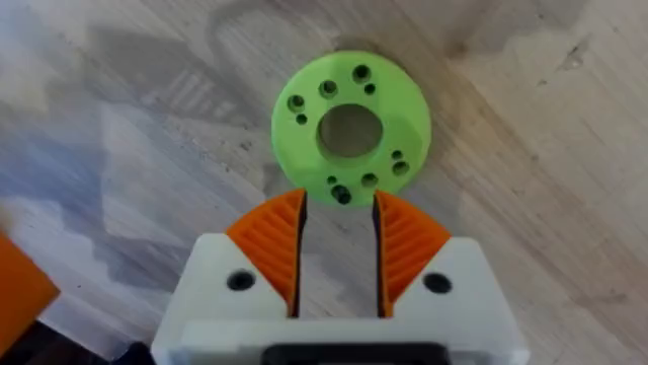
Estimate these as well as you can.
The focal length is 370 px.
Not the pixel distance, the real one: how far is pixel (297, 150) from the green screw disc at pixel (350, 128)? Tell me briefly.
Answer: Straight line: 3.6 centimetres.
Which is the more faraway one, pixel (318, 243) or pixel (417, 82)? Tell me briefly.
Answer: Pixel (318, 243) is the more distant one.
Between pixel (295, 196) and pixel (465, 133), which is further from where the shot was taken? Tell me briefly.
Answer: The farther one is pixel (465, 133).
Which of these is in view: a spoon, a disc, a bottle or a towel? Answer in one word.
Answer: Disc
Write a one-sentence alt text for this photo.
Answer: An orange-fingered gripper is poised at the edge of a round green part with holes on a wooden surface.
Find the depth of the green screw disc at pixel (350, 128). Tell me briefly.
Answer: Maybe 21.8 centimetres.
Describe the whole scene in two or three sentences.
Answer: A gripper with white mounts and ribbed orange fingers reaches in from the bottom of the photo. Just beyond its fingertips, a bright green disc with a large central hole and several smaller holes lies on a pale wooden surface. Shadows fall across the surface, and part of an orange object shows at the left edge.
